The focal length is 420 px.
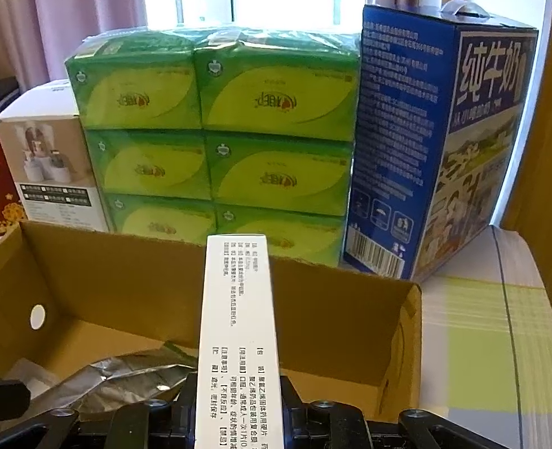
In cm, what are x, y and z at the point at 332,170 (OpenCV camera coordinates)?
(5.1, -4.9, 37.5)

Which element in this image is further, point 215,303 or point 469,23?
point 469,23

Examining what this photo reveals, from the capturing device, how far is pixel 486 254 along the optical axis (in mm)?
489

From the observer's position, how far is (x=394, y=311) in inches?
11.03

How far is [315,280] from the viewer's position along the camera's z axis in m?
0.284

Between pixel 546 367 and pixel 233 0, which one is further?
pixel 233 0

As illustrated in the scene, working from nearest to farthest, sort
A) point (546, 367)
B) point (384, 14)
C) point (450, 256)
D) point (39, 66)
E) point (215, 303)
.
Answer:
point (215, 303)
point (384, 14)
point (546, 367)
point (450, 256)
point (39, 66)

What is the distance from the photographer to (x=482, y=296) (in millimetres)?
433

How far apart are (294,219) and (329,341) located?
0.139 metres

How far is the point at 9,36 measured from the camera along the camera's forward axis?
119.9cm

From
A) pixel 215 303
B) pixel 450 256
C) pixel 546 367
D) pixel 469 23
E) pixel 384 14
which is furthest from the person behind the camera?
pixel 450 256

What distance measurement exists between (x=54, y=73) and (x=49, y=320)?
4.161 feet

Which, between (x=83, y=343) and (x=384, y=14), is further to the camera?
(x=83, y=343)

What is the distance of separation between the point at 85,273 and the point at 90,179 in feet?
0.437

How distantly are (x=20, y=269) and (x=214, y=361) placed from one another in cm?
30.2

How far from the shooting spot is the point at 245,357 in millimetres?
113

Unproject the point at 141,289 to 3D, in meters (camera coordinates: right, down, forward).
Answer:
(-0.111, 0.053, 0.336)

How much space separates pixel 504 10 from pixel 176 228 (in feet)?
1.802

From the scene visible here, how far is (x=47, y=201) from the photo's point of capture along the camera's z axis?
0.461m

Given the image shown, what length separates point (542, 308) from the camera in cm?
41.6

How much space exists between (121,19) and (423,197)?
1246 mm

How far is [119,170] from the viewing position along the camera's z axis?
1.373 feet

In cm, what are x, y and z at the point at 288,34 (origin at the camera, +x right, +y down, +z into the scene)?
(1.4, -16.1, 33.1)
